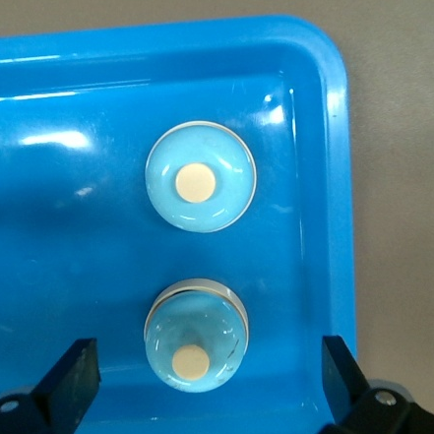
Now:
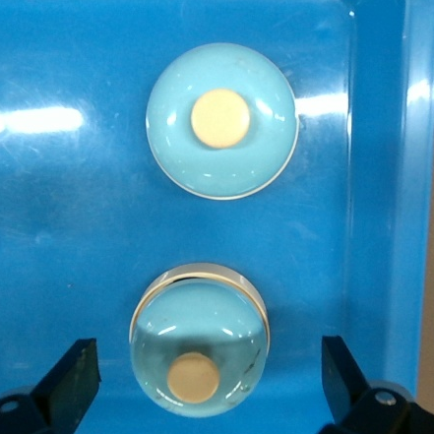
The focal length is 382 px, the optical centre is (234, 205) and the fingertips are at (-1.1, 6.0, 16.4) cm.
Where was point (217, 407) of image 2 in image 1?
[210, 383]
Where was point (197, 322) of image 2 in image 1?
[192, 323]
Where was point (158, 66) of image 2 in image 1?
[152, 136]
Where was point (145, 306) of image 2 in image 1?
[154, 313]
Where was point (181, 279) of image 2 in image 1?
[179, 291]
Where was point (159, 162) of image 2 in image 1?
[157, 209]
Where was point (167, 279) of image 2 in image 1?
[170, 292]
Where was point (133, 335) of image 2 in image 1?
[146, 335]
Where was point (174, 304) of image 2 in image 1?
[175, 310]
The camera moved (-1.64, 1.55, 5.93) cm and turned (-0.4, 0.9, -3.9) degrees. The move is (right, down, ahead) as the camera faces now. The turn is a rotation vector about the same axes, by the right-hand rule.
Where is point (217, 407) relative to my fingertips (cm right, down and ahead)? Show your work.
Match in image 1: (210, 383)
Lens distortion: small
Without the rotation = (210, 383) rotated by (0.4, -0.9, 3.9) degrees = (192, 378)
Shift in y = 378 − 407 = -29 px
Pixels from centre = 378 − 205 = 173 px
Depth = (focal length × move down − pixels from centre × move ahead) ÷ shift = (382 × 1.55 − 173 × 5.93) ÷ (-29) = (592.1 − 1025.89) ÷ (-29) = -433.79 ÷ (-29) = 15.0 cm
Right of the camera = (x − centre x) × depth ÷ focal length = (217 − 234) × 15.0 ÷ 382 = -0.7 cm
Down from the camera = (y − centre y) × depth ÷ focal length = (407 − 205) × 15.0 ÷ 382 = 7.9 cm
From the fingertips = (right, down, depth) − fingertips = (-0.7, 7.9, 15.0) − (-1.1, 6.0, 16.4) = (0.4, 1.9, -1.4) cm
Between the fingers? no
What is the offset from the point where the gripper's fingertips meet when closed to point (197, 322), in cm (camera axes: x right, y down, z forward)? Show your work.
Match in image 1: (192, 323)
Lens distortion: small
Without the rotation = (192, 323) rotated by (0.4, -0.9, 3.9) degrees = (178, 317)
Shift in x = 178 − 197 = -19 px
Pixels from centre = 178 − 234 = -56 px
Depth = (focal length × move right − pixels from centre × move ahead) ÷ shift = (382 × (-1.64) − (-56) × 5.93) ÷ (-19) = (-626.48 − (-332.08)) ÷ (-19) = -294.4 ÷ (-19) = 15.5 cm
Right of the camera = (x − centre x) × depth ÷ focal length = (197 − 234) × 15.5 ÷ 382 = -1.5 cm
Down from the camera = (y − centre y) × depth ÷ focal length = (322 − 205) × 15.5 ÷ 382 = 4.7 cm
From the fingertips = (right, down, depth) − fingertips = (-1.5, 4.7, 15.5) − (-1.1, 6.0, 16.4) = (-0.4, -1.3, -0.9) cm
Between the fingers? maybe
